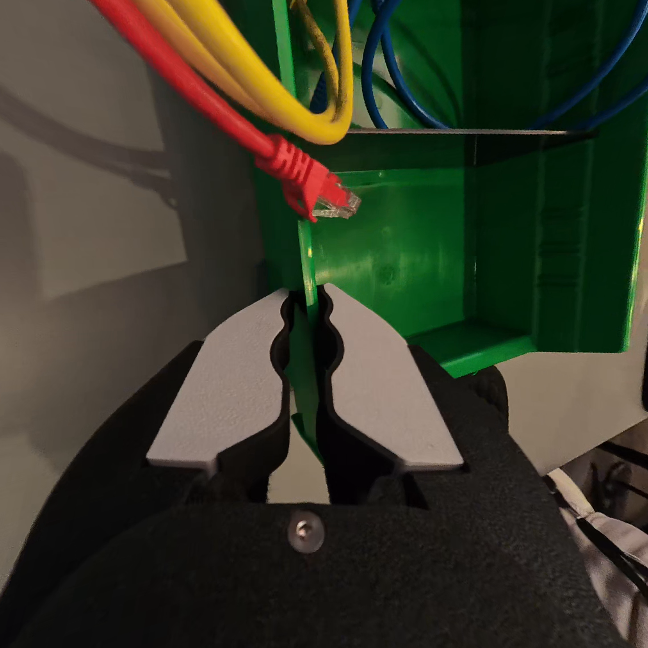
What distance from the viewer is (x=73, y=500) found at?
0.182 ft

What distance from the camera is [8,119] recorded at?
5.38 inches

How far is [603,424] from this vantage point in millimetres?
437

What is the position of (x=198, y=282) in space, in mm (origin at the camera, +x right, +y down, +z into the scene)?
(-78, -26, 188)

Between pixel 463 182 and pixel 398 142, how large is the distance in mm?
104

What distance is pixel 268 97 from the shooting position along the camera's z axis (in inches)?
2.75

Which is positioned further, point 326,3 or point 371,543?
point 326,3

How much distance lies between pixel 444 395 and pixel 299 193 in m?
0.074

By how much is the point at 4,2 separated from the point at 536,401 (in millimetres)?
501

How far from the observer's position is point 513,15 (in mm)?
202

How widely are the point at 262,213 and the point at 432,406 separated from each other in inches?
5.53

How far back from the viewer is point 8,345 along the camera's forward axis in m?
0.155

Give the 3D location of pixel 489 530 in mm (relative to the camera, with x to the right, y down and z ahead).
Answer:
(28, 35, 56)

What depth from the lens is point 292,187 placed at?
0.327ft

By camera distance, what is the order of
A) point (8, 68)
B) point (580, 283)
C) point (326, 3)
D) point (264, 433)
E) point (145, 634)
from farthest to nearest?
point (580, 283) → point (326, 3) → point (8, 68) → point (264, 433) → point (145, 634)

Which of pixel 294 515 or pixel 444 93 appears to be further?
pixel 444 93

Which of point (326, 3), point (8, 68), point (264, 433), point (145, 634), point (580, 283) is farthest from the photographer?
point (580, 283)

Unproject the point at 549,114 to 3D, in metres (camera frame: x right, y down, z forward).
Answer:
(0.138, -0.131, 0.196)

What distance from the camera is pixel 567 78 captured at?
19.1cm

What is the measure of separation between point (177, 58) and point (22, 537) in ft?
0.832

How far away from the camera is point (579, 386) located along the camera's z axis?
1.299 ft

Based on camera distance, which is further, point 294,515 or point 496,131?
point 496,131

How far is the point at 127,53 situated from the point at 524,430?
464 millimetres
